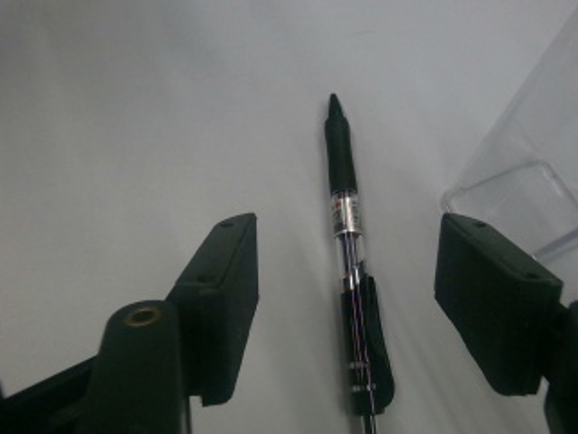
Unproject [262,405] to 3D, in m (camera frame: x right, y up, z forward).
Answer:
(-0.009, -0.068, 0.140)

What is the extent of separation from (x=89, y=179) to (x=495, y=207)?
0.580ft

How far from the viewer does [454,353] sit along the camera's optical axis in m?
0.146

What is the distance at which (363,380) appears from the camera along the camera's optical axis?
0.135 metres

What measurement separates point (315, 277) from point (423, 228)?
0.052 meters

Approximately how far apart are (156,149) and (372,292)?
0.381 feet

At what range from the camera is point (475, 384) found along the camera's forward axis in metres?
0.142

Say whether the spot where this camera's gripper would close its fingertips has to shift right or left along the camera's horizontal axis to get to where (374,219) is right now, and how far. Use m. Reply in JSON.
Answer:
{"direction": "right", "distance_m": 0.024}

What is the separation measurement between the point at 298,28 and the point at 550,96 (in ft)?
0.489

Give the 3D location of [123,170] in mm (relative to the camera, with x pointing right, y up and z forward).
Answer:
(-74, 21, 179)

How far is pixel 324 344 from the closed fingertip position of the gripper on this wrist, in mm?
54

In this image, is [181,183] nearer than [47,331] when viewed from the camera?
No

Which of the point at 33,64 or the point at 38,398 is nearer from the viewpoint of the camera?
the point at 38,398

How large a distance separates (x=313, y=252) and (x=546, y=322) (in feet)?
0.333

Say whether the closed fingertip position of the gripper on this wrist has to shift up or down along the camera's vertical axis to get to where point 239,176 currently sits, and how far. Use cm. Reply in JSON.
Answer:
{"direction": "up", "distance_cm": 2.7}

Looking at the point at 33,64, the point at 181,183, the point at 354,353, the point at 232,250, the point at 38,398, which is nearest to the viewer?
the point at 38,398

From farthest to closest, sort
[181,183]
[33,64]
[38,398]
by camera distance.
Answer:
[33,64] > [181,183] > [38,398]

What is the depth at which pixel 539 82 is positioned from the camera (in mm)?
102

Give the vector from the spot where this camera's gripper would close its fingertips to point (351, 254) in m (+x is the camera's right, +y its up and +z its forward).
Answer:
(0.011, -0.006, 0.043)

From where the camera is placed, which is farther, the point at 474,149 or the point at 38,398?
the point at 474,149

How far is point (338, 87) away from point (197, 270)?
0.490ft

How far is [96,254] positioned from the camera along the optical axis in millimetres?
163

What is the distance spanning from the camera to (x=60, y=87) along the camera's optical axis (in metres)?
0.197

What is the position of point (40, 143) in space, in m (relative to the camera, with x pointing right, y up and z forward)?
(-0.114, 0.034, 0.185)

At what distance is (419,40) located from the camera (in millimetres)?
211

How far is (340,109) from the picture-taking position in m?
0.182

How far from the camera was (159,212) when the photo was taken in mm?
171
